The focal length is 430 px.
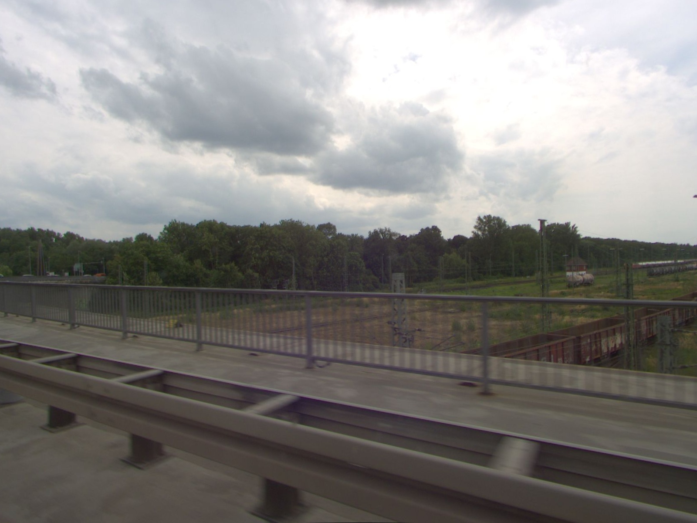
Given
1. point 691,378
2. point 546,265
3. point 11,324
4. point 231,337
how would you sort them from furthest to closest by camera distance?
point 546,265 → point 691,378 → point 11,324 → point 231,337

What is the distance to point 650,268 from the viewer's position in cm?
4467

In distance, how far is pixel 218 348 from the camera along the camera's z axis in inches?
276

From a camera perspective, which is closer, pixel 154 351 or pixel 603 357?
pixel 154 351

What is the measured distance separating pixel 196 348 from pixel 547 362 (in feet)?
101

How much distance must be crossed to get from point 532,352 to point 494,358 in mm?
4716

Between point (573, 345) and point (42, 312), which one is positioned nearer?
point (42, 312)

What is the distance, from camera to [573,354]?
3410cm

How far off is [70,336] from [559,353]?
3344 centimetres

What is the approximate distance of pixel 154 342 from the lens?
25.2 ft

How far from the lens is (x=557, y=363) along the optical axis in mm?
32615

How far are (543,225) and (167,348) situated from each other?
5373 cm

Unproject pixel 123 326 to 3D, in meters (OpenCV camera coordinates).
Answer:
(-4.58, 1.27, 8.79)

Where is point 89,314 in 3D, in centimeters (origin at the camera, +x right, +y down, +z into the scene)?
(-563, 112, 944)

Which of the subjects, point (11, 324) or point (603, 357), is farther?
point (603, 357)

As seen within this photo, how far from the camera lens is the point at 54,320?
36.4ft

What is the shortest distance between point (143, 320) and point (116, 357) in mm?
1627

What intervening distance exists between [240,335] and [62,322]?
5366 mm

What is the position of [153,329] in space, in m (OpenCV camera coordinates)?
(-4.16, 1.40, 9.21)

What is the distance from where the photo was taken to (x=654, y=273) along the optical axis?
145 ft

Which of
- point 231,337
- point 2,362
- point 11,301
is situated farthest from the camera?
point 11,301

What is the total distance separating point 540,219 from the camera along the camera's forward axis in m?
52.3

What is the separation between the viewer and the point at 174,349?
23.1ft
